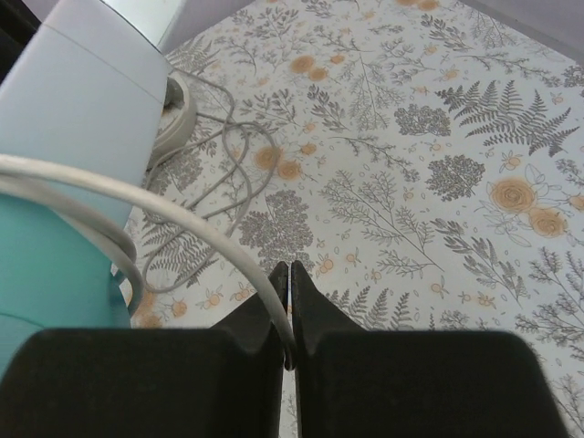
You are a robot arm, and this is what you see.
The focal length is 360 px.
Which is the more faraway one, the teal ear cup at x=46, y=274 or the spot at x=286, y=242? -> The spot at x=286, y=242 is more distant.
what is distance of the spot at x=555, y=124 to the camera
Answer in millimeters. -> 387 mm from the camera.
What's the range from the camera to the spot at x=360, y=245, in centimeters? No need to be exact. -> Roughly 38 cm.
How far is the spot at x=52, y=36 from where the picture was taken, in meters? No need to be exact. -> 0.07 m or so.
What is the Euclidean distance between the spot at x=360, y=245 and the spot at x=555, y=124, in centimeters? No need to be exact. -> Estimated: 25 cm.
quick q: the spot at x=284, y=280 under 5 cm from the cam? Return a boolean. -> False
